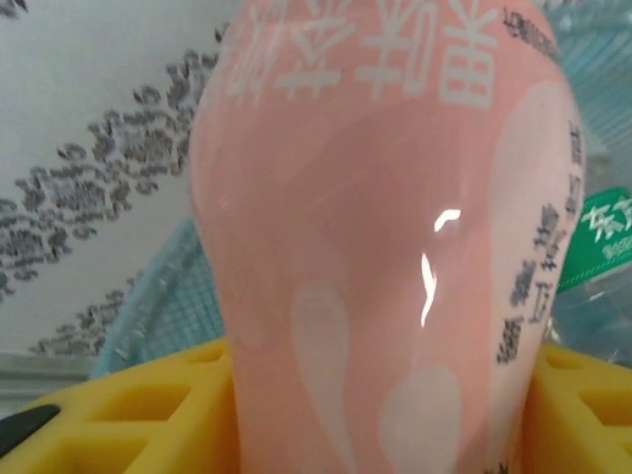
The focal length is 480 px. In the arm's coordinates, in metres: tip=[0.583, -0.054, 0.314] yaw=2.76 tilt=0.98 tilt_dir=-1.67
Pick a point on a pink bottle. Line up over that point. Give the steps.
Pink bottle: at (388, 153)
Spot straight below the gripper: (386, 360)
Gap right in the image ≈ 0.018 m
Gap up in the image ≈ 0.018 m
Image right, in the arm's axes = (cos(yaw), sin(yaw)) = (cos(2.76), sin(2.76)) = (-0.928, 0.372)
Image up, in the arm's axes = (-sin(yaw), cos(yaw)) = (-0.372, -0.928)
Move = gap right × image right + gap up × image up = 0.018 × (-0.928, 0.372) + 0.018 × (-0.372, -0.928) = (-0.023, -0.010) m
Goal = tip + move = (0.583, -0.054) + (-0.023, -0.010) = (0.560, -0.064) m
Length of the move = √((-0.023)² + (-0.010)²) = 0.025 m
Lined up before the move (within 0.02 m)? 0.025 ≥ 0.02, so no
